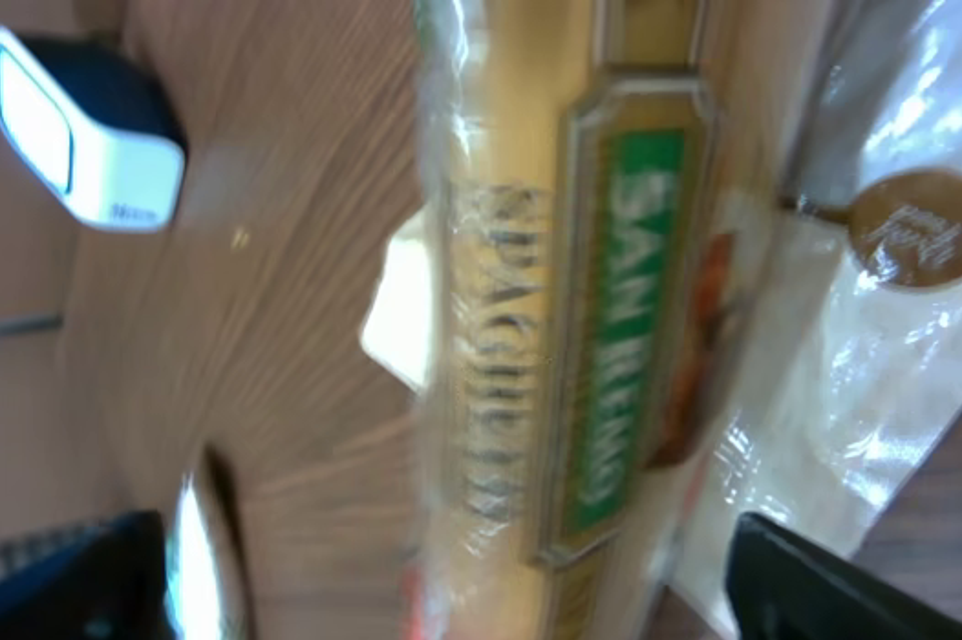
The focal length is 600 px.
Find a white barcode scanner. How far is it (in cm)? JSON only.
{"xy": [90, 127], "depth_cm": 36.9}
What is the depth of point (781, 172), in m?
0.129
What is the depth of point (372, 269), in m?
0.265
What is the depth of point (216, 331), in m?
0.418
